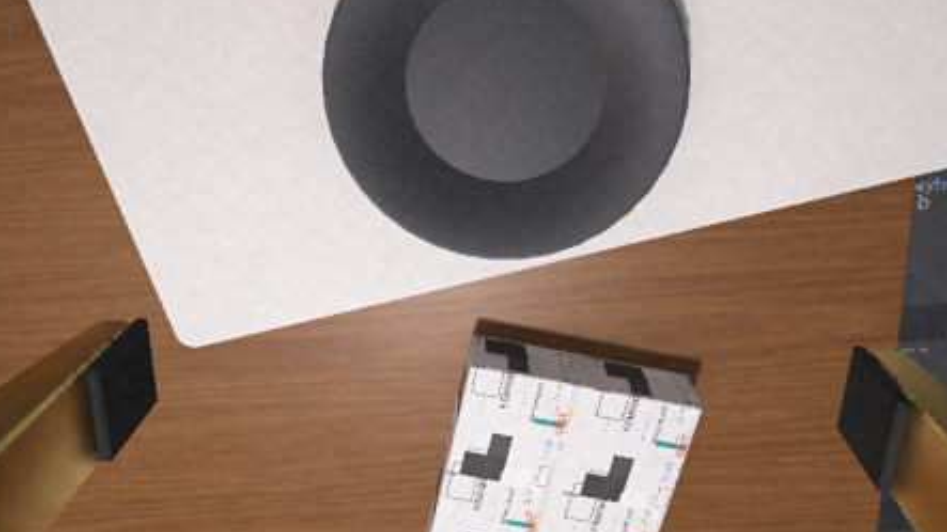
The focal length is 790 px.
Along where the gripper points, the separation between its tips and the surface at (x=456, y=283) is 11.4 inches.
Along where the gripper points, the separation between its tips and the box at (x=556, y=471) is 10.1 inches.
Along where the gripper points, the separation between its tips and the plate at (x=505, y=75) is 11.3 inches.
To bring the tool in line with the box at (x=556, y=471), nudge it right.
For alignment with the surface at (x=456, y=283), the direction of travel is left.
